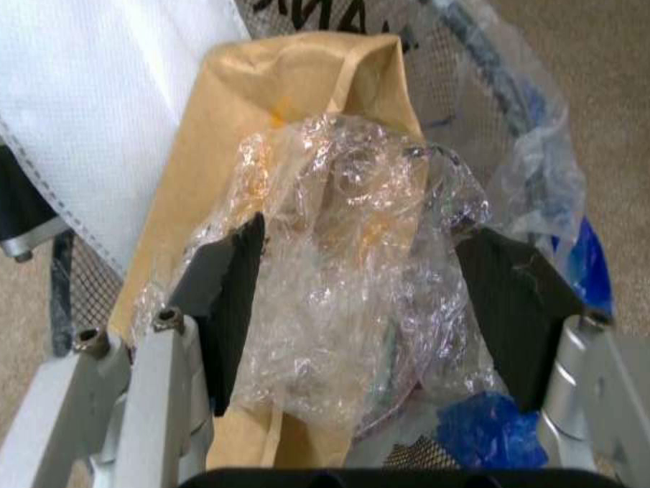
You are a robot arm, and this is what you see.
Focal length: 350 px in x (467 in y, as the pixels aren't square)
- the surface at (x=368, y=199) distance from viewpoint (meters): 0.145
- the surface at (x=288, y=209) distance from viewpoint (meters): 0.145
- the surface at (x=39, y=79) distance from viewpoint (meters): 0.152
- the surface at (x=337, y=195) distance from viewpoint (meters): 0.147
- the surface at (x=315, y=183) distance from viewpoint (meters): 0.146
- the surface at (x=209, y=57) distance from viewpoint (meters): 0.187
